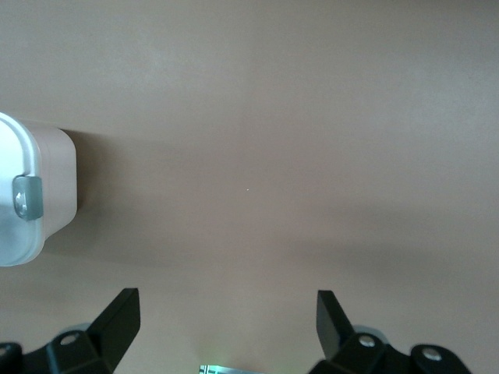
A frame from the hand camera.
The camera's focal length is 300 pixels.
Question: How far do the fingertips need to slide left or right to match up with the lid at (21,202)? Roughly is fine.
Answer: Left: 31cm.

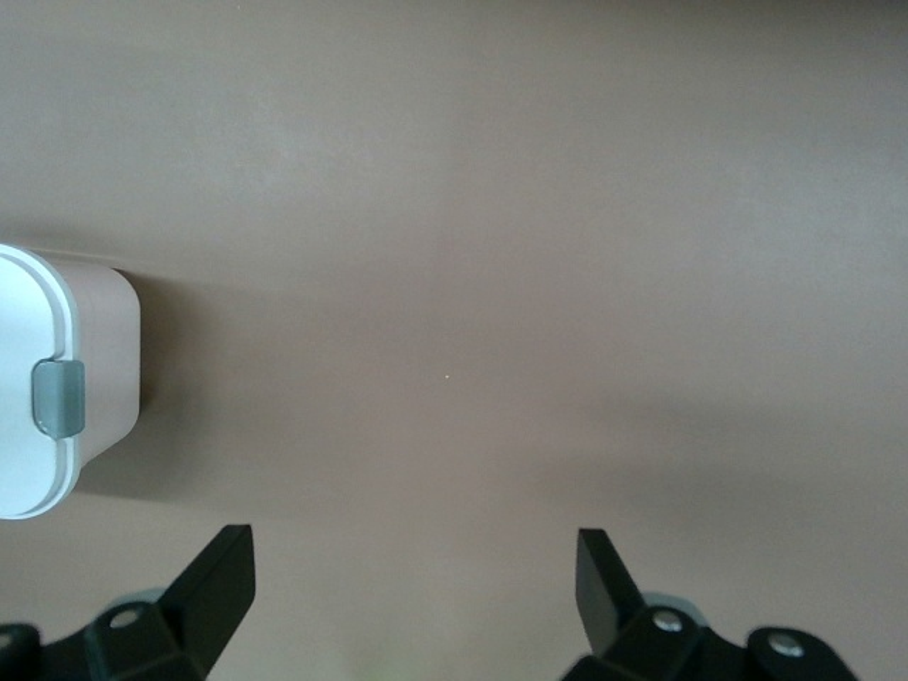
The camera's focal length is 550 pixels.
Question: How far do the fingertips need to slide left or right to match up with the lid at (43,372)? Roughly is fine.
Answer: Left: 31cm.

